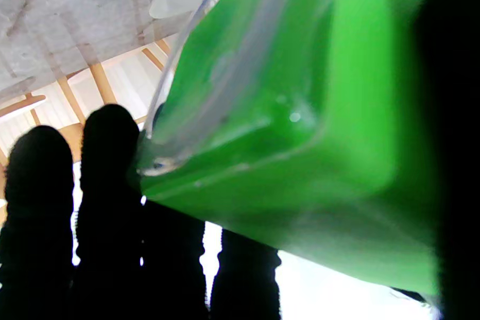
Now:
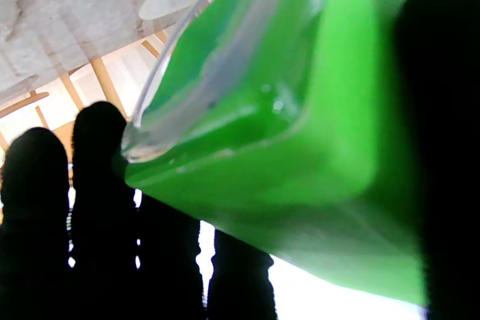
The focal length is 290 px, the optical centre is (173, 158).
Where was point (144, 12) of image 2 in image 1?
[155, 11]
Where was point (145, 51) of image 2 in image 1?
[145, 59]
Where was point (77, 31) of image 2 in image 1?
[80, 31]
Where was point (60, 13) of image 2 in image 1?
[65, 9]
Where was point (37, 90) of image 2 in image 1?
[34, 93]
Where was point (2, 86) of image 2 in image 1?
out of view
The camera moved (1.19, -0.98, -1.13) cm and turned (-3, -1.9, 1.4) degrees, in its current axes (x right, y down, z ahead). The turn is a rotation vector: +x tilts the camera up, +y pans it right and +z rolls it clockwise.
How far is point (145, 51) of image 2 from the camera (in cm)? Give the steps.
In image 1: (145, 59)
Lens distortion: small
Without the rotation = (145, 59) rotated by (3, 1.9, -1.4) degrees = (152, 43)
Disparity in y = 43 - 51 = -8 px, too small to triangulate
Depth: about 47.7 cm
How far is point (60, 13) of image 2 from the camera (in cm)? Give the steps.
In image 1: (65, 9)
Lens distortion: small
Without the rotation = (65, 9) rotated by (3, 1.9, -1.4) degrees = (69, -6)
Disparity in y = -6 - 13 = -19 px
Pixels from centre = -6 - 158 = -164 px
Depth = (focal length * move down - pixels from centre * move ahead) / disparity = (290 * (-0.98) - (-164) * (-1.13)) / (-19) = (-284.2 - 185.32) / (-19) = -469.52 / (-19) = 24.7 cm
